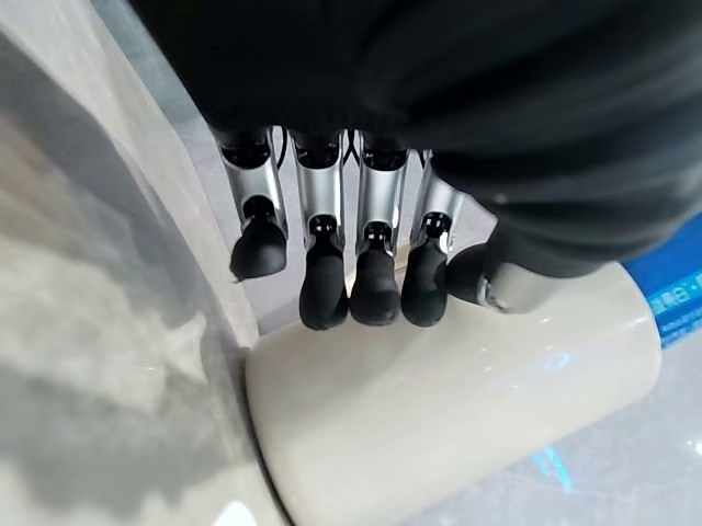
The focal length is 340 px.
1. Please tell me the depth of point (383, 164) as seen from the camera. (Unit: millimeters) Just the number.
123
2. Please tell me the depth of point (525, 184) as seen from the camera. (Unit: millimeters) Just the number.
61
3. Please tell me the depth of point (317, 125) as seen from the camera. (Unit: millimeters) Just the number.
76
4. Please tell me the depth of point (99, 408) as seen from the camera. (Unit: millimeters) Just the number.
68
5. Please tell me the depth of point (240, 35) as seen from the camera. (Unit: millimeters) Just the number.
58
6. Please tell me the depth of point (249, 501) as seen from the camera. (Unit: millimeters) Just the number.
119
